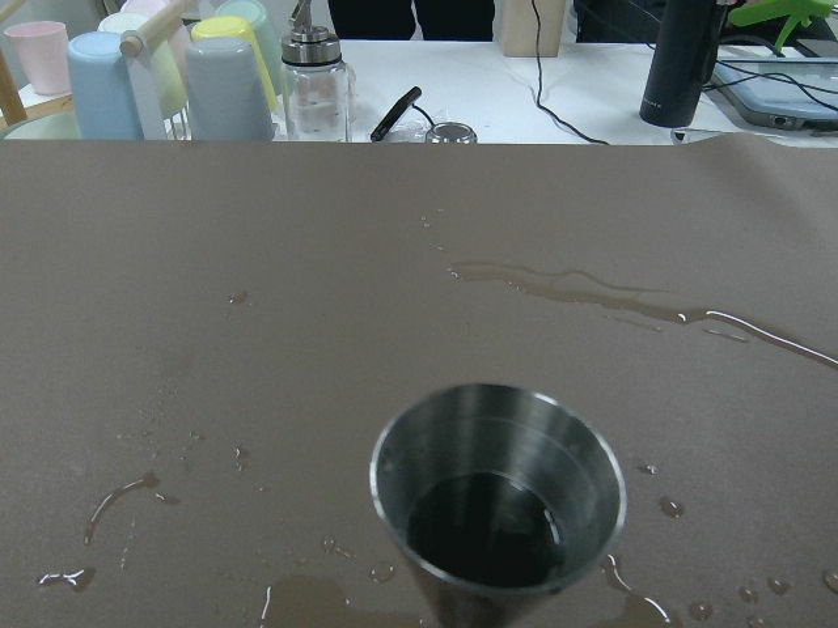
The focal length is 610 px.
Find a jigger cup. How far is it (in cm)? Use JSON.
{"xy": [499, 491], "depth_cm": 19.7}
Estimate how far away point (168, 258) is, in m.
0.368
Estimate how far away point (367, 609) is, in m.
0.209
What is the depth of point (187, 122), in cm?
55.6
